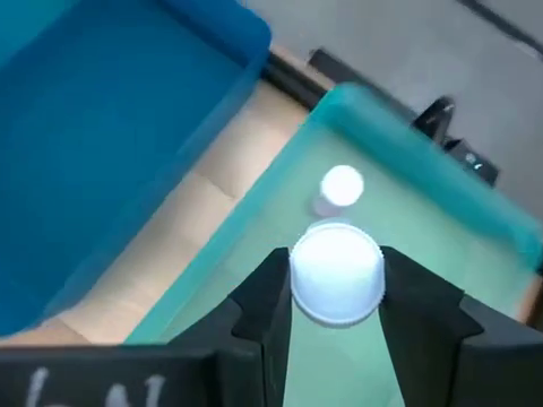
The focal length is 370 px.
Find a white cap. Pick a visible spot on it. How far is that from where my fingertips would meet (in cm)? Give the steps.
Where the fingertips would meet: at (334, 266), depth ≈ 10.9 cm
White cap: at (336, 296), depth ≈ 9.2 cm
Ahead = object depth − fingertip depth = 9.2 − 10.9 = -1.7 cm
Right of the fingertips ≈ -0.1 cm
Down from the fingertips ≈ 0.5 cm
Total distance = √(ahead² + right² + down²) = √((-1.7)² + (-0.1)² + 0.5²) = 1.8 cm
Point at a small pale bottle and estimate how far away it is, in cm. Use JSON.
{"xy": [336, 271], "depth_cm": 9.3}
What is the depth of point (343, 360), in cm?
27.8
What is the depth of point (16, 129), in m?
0.276
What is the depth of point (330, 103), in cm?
27.3
